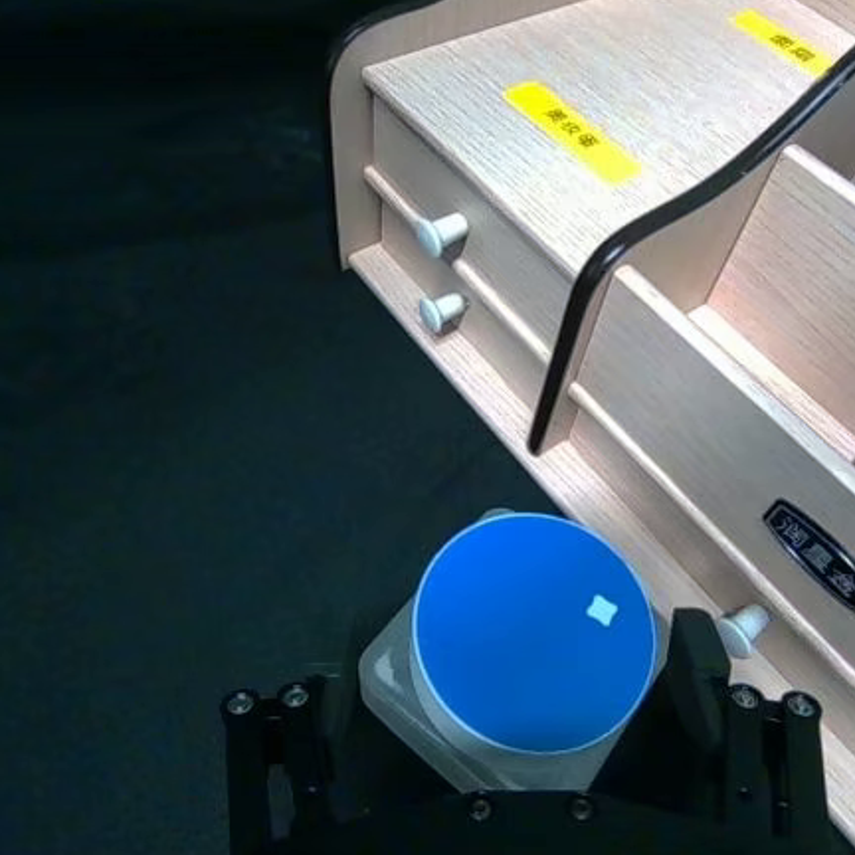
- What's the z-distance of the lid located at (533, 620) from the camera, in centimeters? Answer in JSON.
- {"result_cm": 17.2}
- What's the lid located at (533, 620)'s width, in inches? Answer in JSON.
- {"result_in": 2.1}
